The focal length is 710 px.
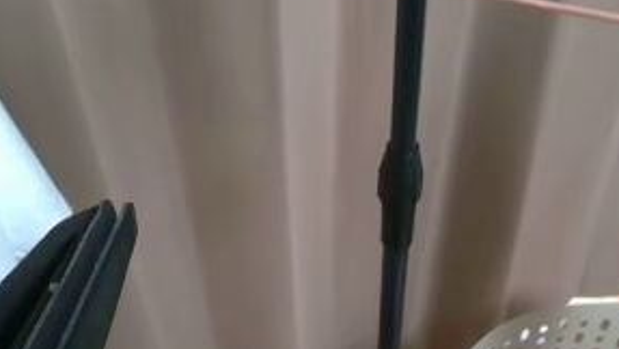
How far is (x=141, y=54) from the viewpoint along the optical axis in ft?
2.25

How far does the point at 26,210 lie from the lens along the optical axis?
0.62 m

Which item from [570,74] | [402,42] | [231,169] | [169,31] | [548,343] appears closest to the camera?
[402,42]

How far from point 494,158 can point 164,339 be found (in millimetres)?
540

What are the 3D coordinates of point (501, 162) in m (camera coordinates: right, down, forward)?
(0.287, -0.017, 1.055)

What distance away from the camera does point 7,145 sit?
0.59 meters

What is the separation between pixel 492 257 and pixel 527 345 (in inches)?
6.23

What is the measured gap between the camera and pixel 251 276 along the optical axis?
920mm

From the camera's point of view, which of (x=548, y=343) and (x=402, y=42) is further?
(x=548, y=343)

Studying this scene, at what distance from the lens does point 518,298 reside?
1319 millimetres

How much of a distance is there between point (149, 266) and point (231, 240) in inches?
4.77

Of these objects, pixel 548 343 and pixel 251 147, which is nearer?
pixel 251 147

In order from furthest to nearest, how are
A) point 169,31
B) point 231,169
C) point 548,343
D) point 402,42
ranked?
point 548,343
point 231,169
point 169,31
point 402,42

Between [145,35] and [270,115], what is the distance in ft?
0.49

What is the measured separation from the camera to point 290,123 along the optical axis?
77.4 centimetres

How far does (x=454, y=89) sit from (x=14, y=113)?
1.683 ft

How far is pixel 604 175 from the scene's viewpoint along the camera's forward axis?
3.948 ft

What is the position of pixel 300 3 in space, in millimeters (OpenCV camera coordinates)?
(-8, -172, 743)

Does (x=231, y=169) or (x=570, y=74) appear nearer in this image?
(x=231, y=169)

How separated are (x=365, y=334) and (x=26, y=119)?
2.350 ft

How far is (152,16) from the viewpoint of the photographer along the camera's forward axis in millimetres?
680

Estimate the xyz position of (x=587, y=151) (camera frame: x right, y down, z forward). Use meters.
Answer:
(0.450, -0.036, 1.136)

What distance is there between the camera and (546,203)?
1.17m
